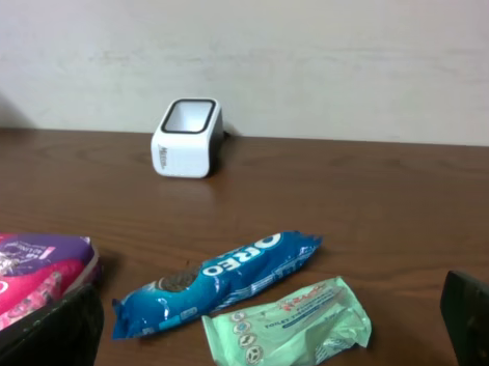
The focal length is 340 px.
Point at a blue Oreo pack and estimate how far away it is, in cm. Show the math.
Position in the image: (233, 276)
Endpoints: (115, 324), (320, 242)
Span in pixels = √((320 - 115)² + (324 - 242)²) = 221 px
True span ≈ 19.0 cm
Depth = focal length · true span / span in pixels = 340 · 19.0 / 221 = 29.2 cm
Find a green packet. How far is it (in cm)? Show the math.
Position in the image: (274, 337)
Endpoints: (212, 355), (363, 309)
Span in pixels = √((363 - 212)² + (355 - 309)²) = 158 px
True span ≈ 11.6 cm
Depth = focal length · true span / span in pixels = 340 · 11.6 / 158 = 25.0 cm
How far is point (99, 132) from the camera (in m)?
0.680
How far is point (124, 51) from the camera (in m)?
0.592
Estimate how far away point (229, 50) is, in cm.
55.8
